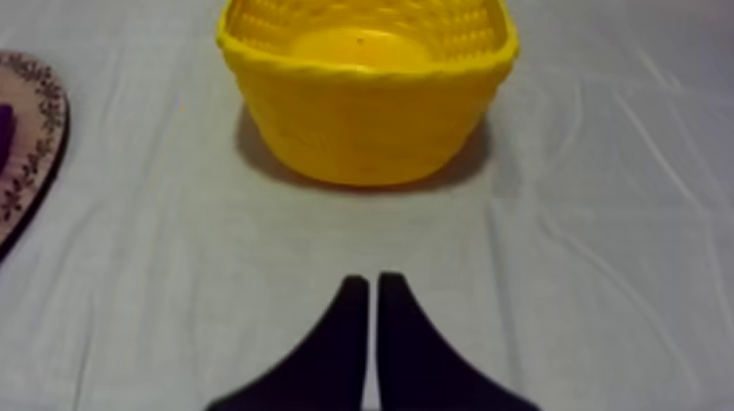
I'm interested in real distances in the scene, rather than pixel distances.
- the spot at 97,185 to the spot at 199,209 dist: 81 millimetres
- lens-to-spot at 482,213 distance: 339 millimetres
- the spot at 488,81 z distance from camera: 285 millimetres
